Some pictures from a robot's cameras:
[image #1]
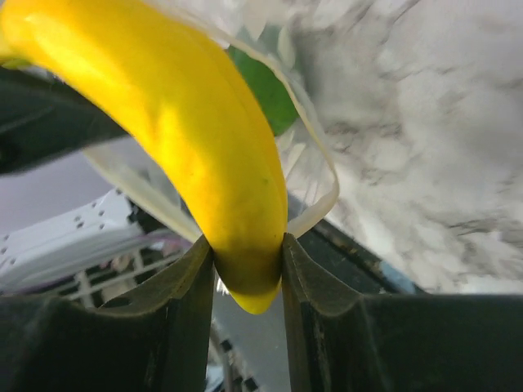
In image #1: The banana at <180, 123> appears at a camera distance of 0.095 m.
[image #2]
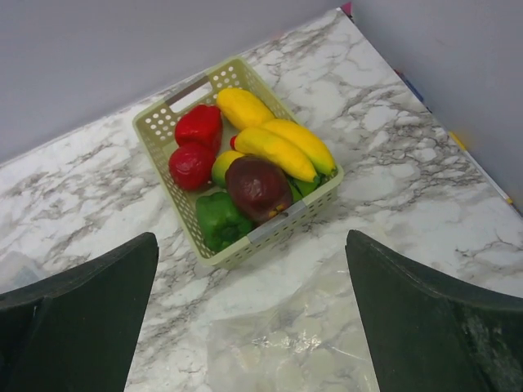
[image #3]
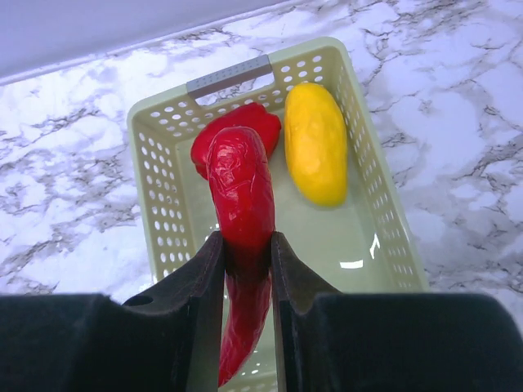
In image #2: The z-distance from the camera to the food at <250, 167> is 0.370 m.
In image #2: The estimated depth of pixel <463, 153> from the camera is 0.458 m.
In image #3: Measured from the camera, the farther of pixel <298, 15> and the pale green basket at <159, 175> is pixel <298, 15>.
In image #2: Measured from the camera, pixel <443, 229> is 0.418 m away.
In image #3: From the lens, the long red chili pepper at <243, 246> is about 0.131 m away.
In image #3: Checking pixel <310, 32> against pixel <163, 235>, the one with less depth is pixel <163, 235>.
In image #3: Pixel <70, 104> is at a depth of 0.418 m.
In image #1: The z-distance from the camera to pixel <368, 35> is 0.224 m.
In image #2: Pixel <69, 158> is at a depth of 0.631 m.
